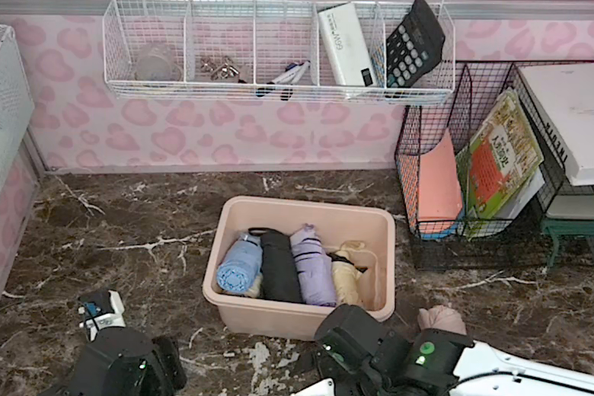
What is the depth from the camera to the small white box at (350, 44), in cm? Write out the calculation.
Real size ≈ 14.0 cm
Edges: (336, 3), (364, 86)
Size in pixels = √((364 - 336)² + (86 - 3)²) = 88 px
Focal length ≈ 570 px
Distance = focal length · real size / size in pixels = 570 · 14.0 / 88 = 90.7 cm
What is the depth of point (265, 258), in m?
0.97
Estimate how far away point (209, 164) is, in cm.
126.3
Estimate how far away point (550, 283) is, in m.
1.04
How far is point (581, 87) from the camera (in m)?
1.03
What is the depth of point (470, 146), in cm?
114.5
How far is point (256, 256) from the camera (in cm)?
96.4
